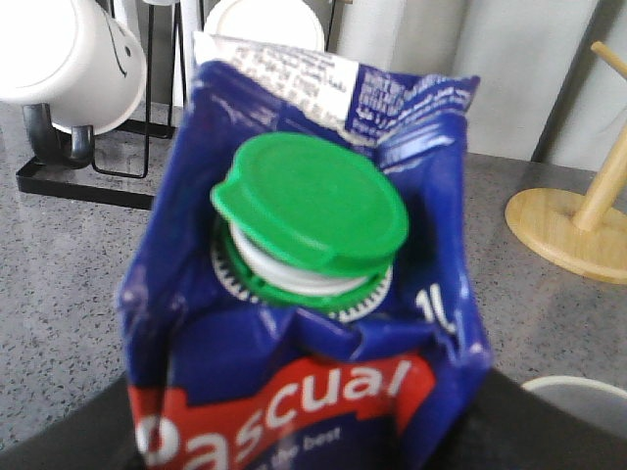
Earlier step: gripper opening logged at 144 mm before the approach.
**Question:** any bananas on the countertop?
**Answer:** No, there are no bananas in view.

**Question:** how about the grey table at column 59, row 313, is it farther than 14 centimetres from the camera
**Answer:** yes

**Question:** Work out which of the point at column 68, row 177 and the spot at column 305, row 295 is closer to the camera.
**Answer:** the spot at column 305, row 295

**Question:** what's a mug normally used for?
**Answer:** A mug is normally used for drinking hot drinks like coffee or tea.

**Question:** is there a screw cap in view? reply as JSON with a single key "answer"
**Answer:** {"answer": "yes"}

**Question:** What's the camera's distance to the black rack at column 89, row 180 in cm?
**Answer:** 41.3 centimetres

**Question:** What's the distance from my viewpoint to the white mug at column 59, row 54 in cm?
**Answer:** 28.3 centimetres

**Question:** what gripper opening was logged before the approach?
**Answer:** 144 mm

